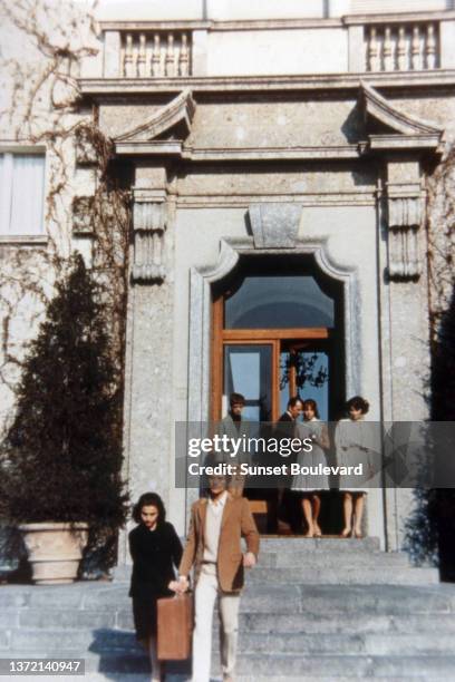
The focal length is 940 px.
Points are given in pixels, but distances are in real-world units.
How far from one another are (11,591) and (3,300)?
147 inches

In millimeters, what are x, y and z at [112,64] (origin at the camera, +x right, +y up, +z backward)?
(-1404, 3372, -11453)

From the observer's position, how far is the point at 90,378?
1043cm

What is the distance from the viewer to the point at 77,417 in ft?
33.6

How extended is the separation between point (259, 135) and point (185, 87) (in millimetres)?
1035

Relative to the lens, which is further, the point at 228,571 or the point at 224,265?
the point at 224,265

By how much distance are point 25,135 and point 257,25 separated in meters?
3.15

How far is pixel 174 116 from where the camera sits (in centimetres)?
1077

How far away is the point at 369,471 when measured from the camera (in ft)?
33.6

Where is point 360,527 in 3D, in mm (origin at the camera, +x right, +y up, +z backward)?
(1441, -2020, -10180)

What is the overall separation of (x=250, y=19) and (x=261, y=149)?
1.82m

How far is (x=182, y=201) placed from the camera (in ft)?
36.6

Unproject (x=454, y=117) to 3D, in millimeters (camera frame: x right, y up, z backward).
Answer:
(2686, 2646, -11141)

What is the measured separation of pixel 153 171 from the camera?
10992 mm

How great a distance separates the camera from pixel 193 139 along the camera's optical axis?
11.3m

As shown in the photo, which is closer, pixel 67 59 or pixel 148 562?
pixel 148 562

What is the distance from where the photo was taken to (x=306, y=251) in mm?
10969

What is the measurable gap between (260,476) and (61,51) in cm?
578

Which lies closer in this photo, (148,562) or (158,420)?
(148,562)

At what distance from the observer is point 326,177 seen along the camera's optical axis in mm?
11094

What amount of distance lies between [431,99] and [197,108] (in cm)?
278
